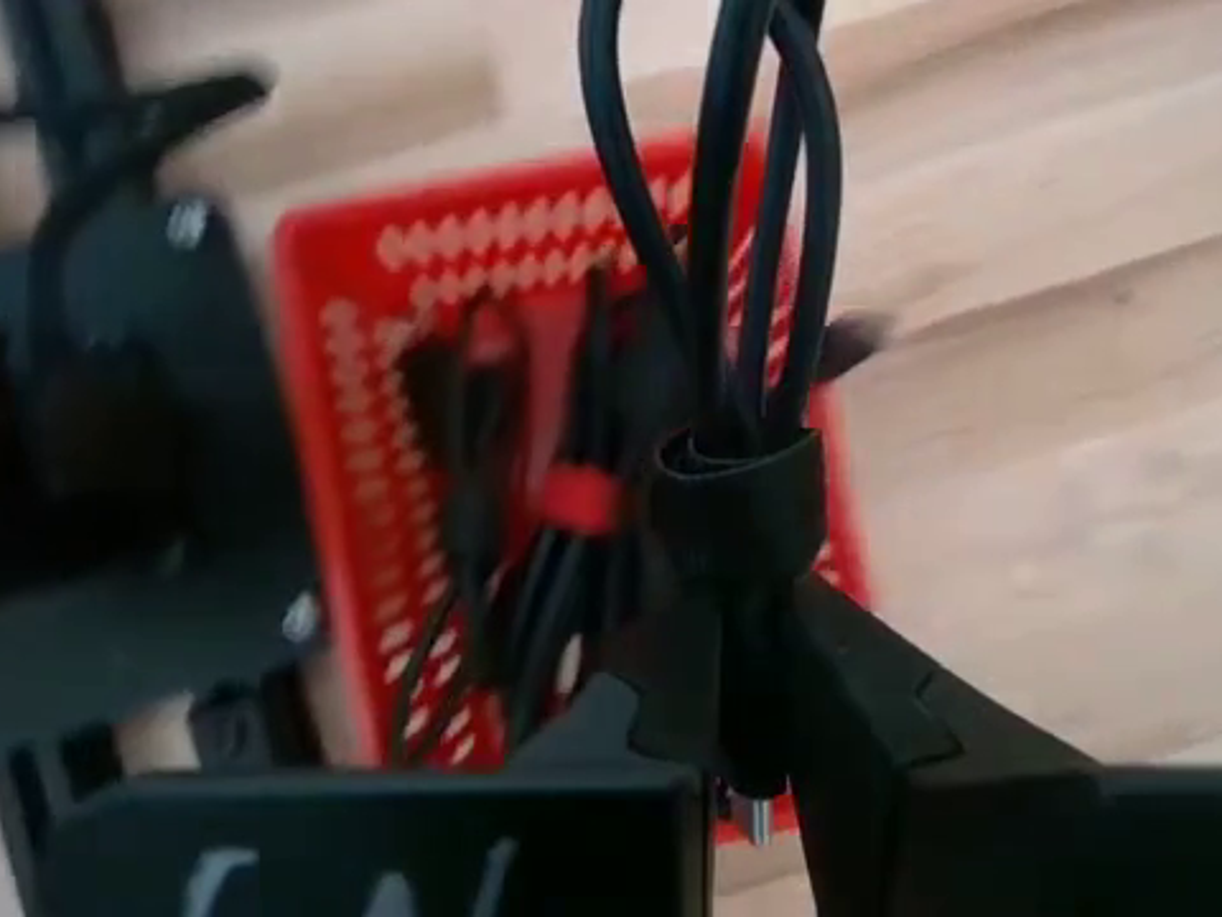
Please check if the red strap at (579, 485)'s width goes beyond 0.03 meters.
1. No 2. Yes
1
Compute the norm of the vector from the red strap at (579, 485) to the red basket at (388, 255).
1. 0.07 meters 2. 0.11 meters 3. 0.04 meters
1
